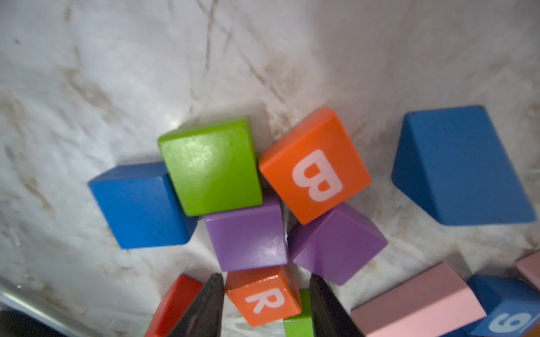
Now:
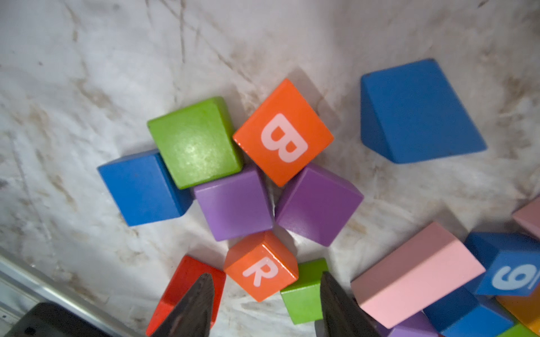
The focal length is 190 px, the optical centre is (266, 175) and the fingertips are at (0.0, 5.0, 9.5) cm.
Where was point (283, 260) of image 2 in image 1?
[291, 293]
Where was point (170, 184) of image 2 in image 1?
[176, 209]
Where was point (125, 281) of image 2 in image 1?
[107, 295]
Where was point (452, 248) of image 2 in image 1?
[461, 294]
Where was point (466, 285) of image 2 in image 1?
[464, 327]
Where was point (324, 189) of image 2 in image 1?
[350, 232]
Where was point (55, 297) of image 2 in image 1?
[21, 305]
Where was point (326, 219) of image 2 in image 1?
[345, 261]
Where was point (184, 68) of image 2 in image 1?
[206, 75]
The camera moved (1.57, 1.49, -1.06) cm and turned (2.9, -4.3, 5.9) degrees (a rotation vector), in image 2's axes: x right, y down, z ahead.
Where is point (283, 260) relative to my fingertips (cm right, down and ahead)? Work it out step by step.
Same point in image 1: (291, 293)
Lens distortion: small
With the camera's turn undone = (291, 293) rotated by (-2.9, 4.3, -5.9) degrees = (320, 305)
Shift in y = 305 - 260 = 45 px
Pixels from centre = 305 - 175 = 130 px
Depth = (focal length * move down - pixels from centre * move ahead) / shift = (190 * 1.49 - 130 * (-1.06)) / 45 = (283.1 - (-137.8)) / 45 = 420.9 / 45 = 9.4 cm
Right of the camera: about 0.8 cm
Down from the camera: about 3.9 cm
From the fingertips = (right, down, depth) - fingertips = (0.8, 3.9, 9.4) - (0.0, 5.0, 9.5) = (0.8, -1.1, -0.1) cm
If I closed now, would that point be between the fingertips? maybe
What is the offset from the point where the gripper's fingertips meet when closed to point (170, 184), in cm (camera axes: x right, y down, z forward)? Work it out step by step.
Same point in image 1: (176, 209)
Lens distortion: small
With the camera's turn undone = (176, 209) rotated by (-2.9, 4.3, -5.9) degrees = (196, 226)
Shift in y = 226 - 184 = 42 px
Pixels from centre = 226 - 175 = 51 px
Depth = (focal length * move down - pixels from centre * move ahead) / shift = (190 * 1.49 - 51 * (-1.06)) / 42 = (283.1 - (-54.06)) / 42 = 337.16 / 42 = 8.0 cm
Right of the camera = (x - centre x) * depth / focal length = (170 - 266) * 8.0 / 190 = -4.0 cm
Down from the camera = (y - centre y) * depth / focal length = (184 - 175) * 8.0 / 190 = 0.4 cm
From the fingertips = (right, down, depth) - fingertips = (-4.0, 0.4, 8.0) - (0.0, 5.0, 9.5) = (-4.0, -4.6, -1.5) cm
If I closed now, would that point be between the fingertips? no
